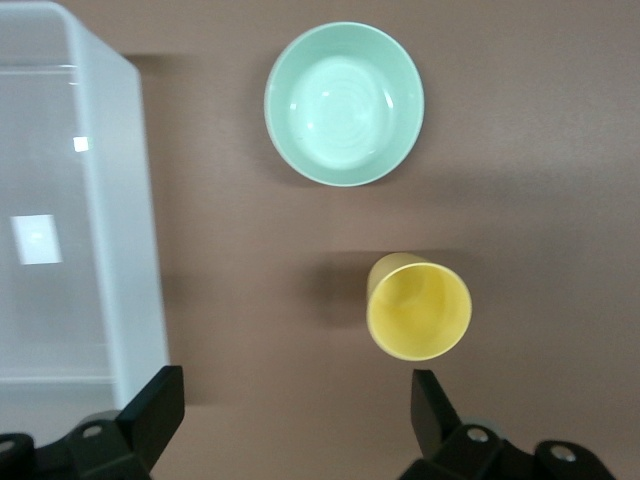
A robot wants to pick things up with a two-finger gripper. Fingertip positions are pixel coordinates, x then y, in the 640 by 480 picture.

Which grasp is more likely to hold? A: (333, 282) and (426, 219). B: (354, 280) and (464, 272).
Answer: B

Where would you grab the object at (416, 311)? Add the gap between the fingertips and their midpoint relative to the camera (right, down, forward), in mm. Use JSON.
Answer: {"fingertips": [[364, 329], [458, 270]], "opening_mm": 90, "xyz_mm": [72, 46, 316]}

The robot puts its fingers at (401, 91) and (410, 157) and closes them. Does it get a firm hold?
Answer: No

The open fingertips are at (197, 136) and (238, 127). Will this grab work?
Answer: No

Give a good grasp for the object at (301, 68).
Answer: [[257, 97], [304, 96]]

